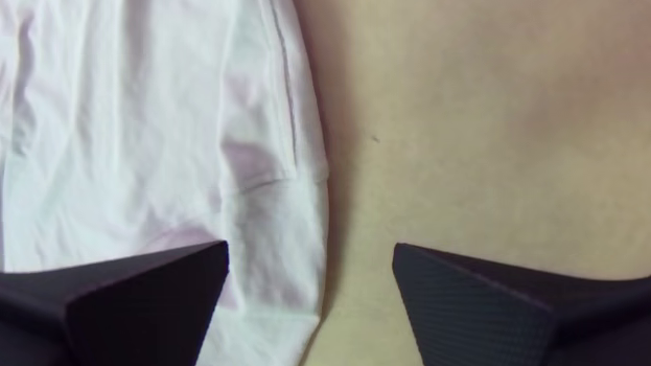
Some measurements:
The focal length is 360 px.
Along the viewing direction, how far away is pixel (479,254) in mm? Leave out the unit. 151
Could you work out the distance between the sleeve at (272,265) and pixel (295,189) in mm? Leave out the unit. 45
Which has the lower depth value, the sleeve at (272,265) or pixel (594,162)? pixel (594,162)
